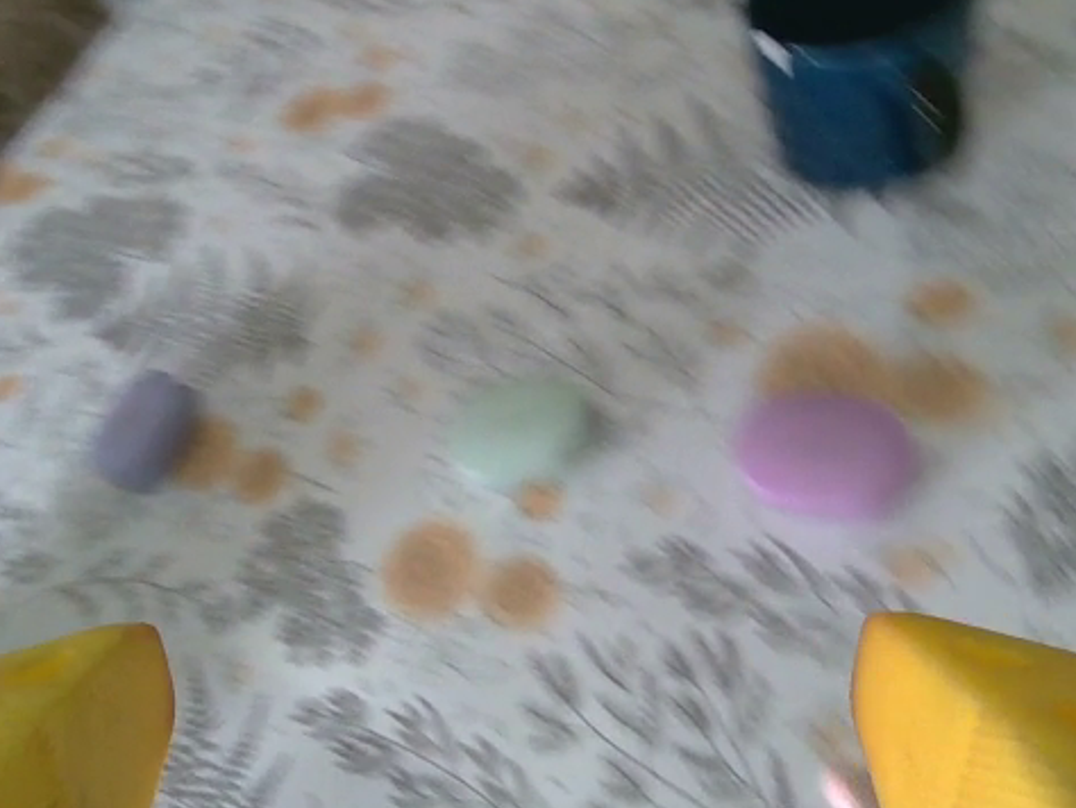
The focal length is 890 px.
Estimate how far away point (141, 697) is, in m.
0.088
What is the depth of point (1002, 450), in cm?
30.7
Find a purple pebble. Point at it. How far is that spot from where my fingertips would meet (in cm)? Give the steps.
Where the fingertips would meet: pixel (512, 663), depth ≈ 9.3 cm
Purple pebble: pixel (144, 434), depth ≈ 42.8 cm
Ahead = object depth − fingertip depth = 42.8 − 9.3 = 33.5 cm
Right of the fingertips ≈ -17.4 cm
Down from the fingertips ≈ 1.7 cm
Total distance = √(ahead² + right² + down²) = √(33.5² + (-17.4)² + 1.7²) = 37.8 cm
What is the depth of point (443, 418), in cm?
40.1
